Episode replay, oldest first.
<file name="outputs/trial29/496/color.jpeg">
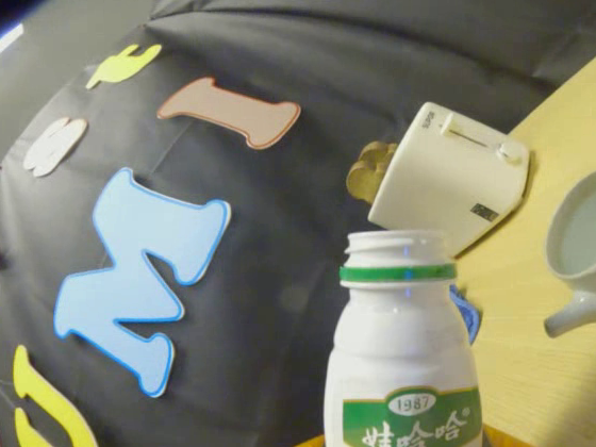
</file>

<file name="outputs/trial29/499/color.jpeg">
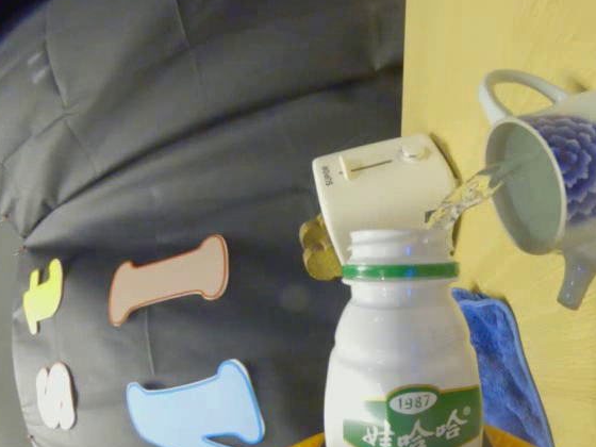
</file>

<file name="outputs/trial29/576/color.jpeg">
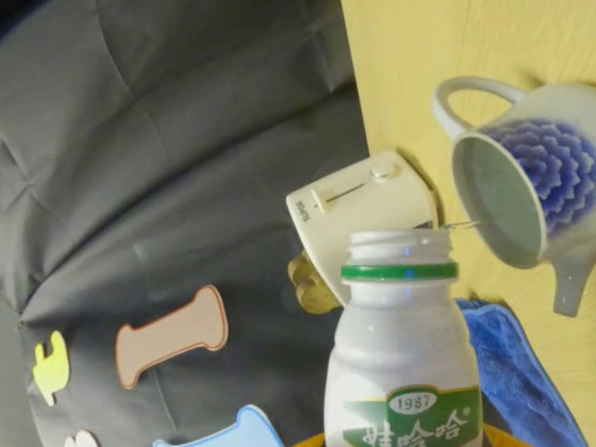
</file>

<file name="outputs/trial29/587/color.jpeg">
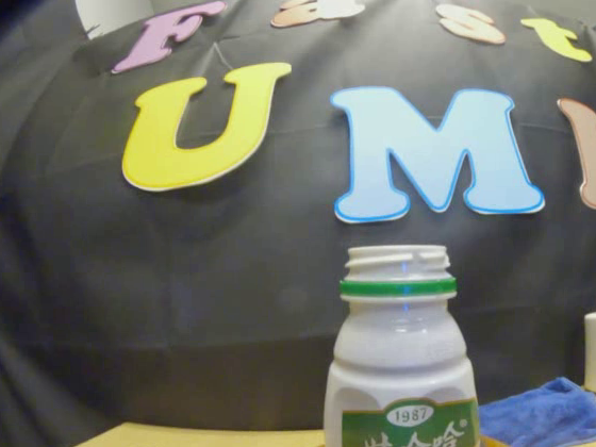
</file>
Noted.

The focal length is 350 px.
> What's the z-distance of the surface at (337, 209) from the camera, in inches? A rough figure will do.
22 inches
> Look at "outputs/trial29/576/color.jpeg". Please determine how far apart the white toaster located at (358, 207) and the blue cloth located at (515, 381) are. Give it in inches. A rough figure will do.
12 inches
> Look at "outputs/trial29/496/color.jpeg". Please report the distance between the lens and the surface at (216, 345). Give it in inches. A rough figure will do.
20 inches
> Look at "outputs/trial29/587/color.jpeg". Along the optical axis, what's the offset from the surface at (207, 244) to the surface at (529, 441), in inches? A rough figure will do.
-13 inches
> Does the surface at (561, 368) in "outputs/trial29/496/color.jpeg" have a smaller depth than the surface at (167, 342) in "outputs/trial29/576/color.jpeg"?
yes
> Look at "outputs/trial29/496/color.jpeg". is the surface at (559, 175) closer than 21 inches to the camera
yes
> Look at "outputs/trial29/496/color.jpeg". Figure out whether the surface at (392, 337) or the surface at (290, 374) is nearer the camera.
the surface at (392, 337)
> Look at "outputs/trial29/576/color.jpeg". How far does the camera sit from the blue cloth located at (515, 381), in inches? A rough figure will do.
11 inches
